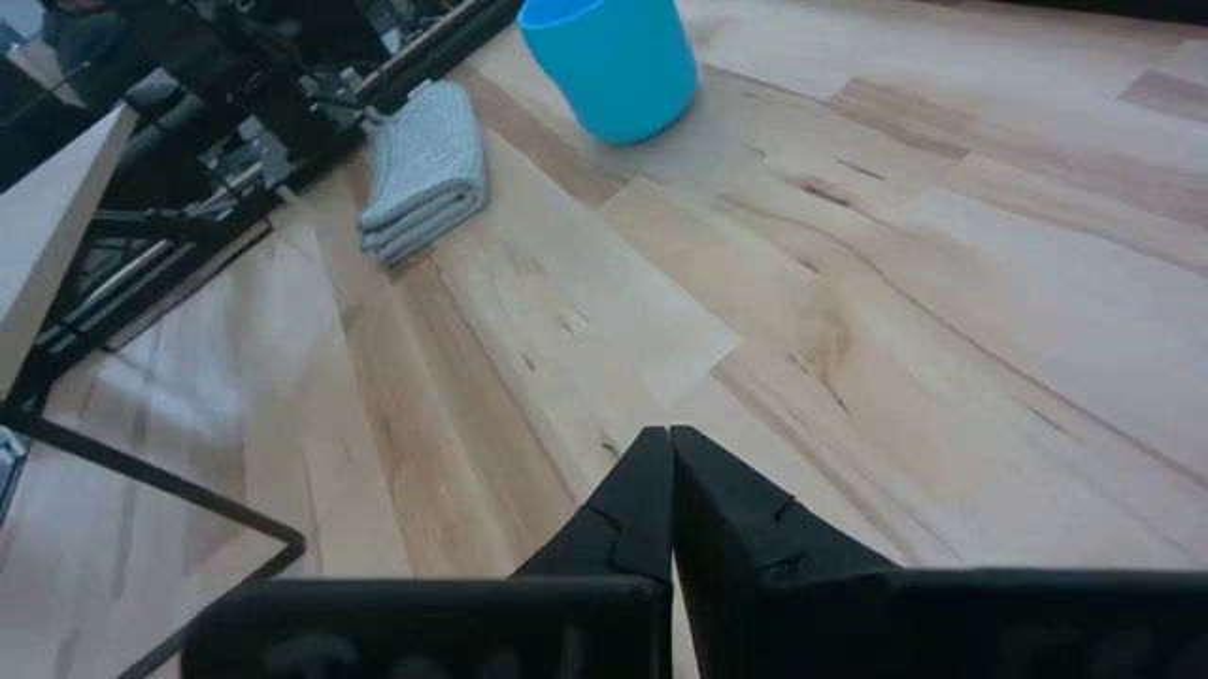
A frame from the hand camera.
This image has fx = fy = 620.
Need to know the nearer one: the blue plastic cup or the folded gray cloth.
blue plastic cup
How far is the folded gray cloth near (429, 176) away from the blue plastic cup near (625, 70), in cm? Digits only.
18.2
